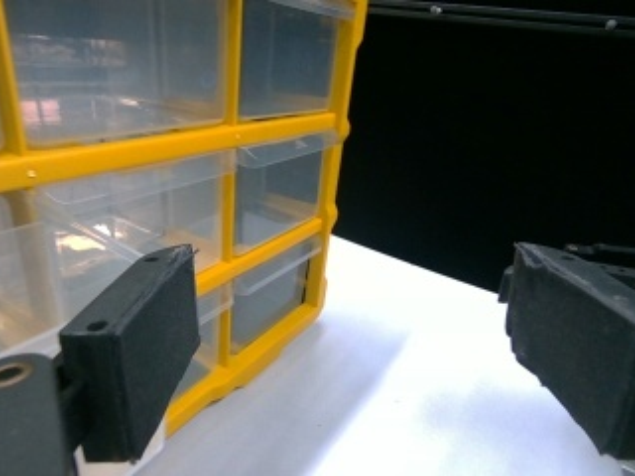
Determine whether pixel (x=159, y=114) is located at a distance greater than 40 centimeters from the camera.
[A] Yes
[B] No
B
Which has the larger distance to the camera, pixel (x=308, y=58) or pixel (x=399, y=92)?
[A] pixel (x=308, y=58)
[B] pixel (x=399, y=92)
B
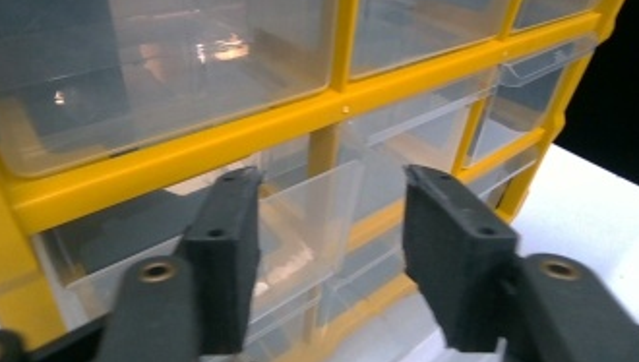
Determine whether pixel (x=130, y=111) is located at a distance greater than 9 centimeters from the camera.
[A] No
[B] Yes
B
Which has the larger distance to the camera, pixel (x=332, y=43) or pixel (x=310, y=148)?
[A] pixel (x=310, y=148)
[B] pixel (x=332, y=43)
A
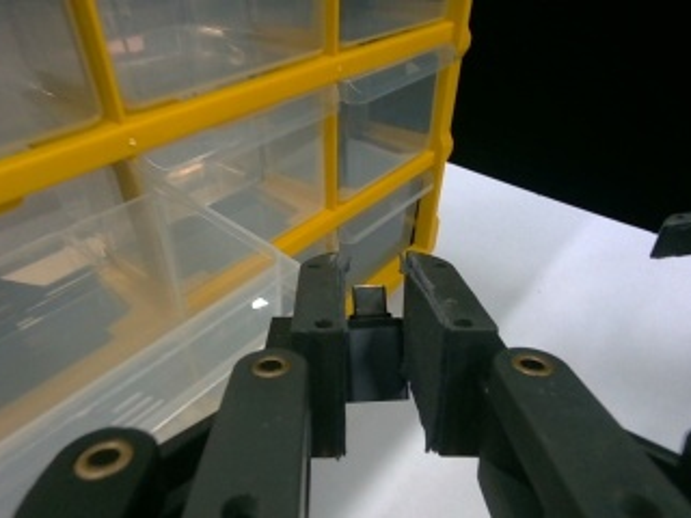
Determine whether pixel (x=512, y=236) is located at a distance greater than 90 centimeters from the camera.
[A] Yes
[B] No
B
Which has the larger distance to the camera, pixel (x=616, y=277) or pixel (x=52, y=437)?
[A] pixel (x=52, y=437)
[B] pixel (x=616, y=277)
B
